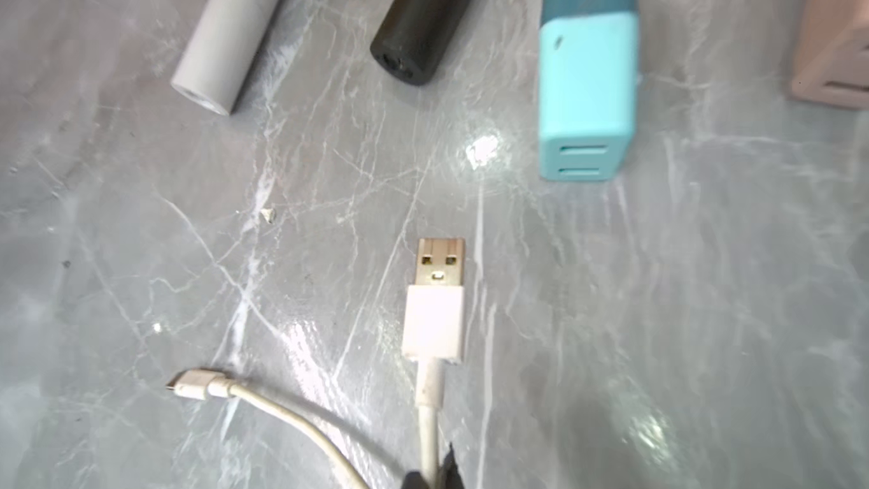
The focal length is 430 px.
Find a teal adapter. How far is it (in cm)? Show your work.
Location: (587, 21)
Opposite edges: (539, 78), (636, 79)
Size in pixels = sqrt((636 - 539)**2 + (79 - 78)**2) = 97 px
Actual size ~ 2.6 cm
Distance from the camera = focal length * actual size / size in pixels = 430 * 2.6 / 97 = 11.5 cm
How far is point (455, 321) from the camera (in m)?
0.099
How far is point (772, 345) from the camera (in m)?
0.129
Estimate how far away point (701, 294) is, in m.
0.137
